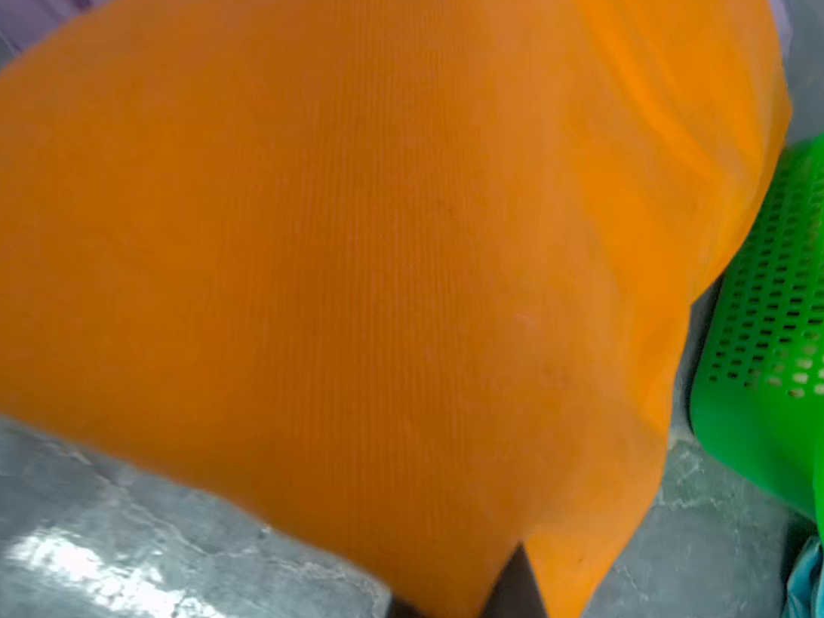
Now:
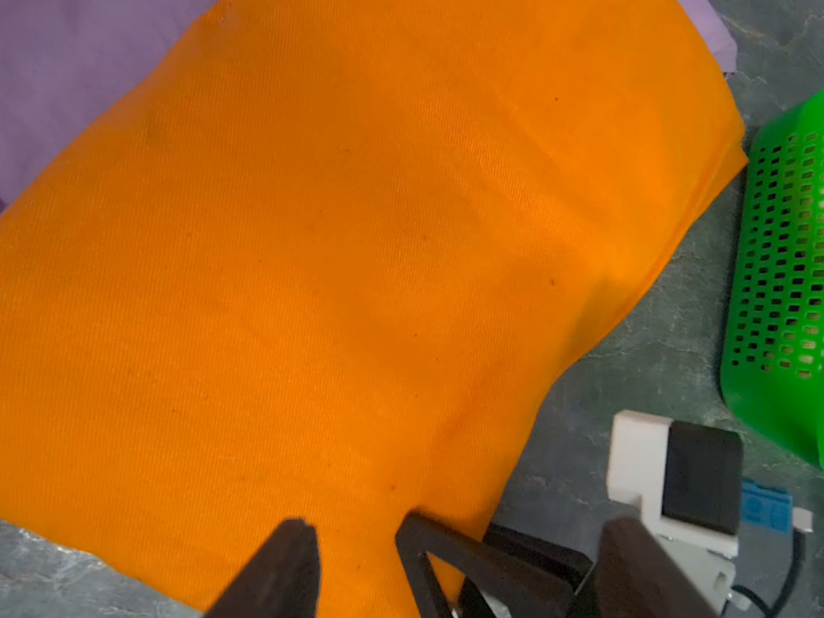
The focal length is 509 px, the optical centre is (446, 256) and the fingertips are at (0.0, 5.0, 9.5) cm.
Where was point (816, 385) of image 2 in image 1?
[813, 404]
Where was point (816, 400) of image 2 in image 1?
[812, 420]
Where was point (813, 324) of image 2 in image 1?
[810, 343]
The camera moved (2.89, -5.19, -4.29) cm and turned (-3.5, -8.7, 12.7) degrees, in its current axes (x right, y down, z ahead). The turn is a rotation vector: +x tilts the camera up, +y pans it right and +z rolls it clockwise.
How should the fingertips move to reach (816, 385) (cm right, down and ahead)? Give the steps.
In image 1: (813, 404)
Lens distortion: small
With the camera's turn undone = (813, 404) rotated by (3.5, 8.7, -12.7) degrees = (965, 286)
Parallax in x = 965 - 816 = 149 px
Pixels from centre = 965 - 446 = 519 px
Depth = (focal length * move right - pixels from centre * move ahead) / parallax = (509 * 2.89 - 519 * (-4.29)) / 149 = (1471.01 - (-2226.51)) / 149 = 3697.52 / 149 = 24.8 cm
Right of the camera ~ 18.1 cm
Down from the camera ~ 5.9 cm
Offset = (right, down, depth) - fingertips = (18.1, 5.9, 24.8) - (0.0, 5.0, 9.5) = (18.1, 0.9, 15.3) cm
Would the fingertips close on that exact spot? no
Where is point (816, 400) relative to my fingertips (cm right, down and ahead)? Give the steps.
In image 1: (812, 420)
Lens distortion: small
With the camera's turn undone = (812, 420) rotated by (3.5, 8.7, -12.7) degrees = (967, 303)
Parallax in x = 967 - 816 = 151 px
Pixels from centre = 967 - 446 = 521 px
Depth = (focal length * move right - pixels from centre * move ahead) / parallax = (509 * 2.89 - 521 * (-4.29)) / 151 = (1471.01 - (-2235.09)) / 151 = 3706.1 / 151 = 24.5 cm
Right of the camera ~ 17.8 cm
Down from the camera ~ 6.5 cm
Offset = (right, down, depth) - fingertips = (17.8, 6.5, 24.5) - (0.0, 5.0, 9.5) = (17.8, 1.5, 15.0) cm
Would the fingertips close on that exact spot? no
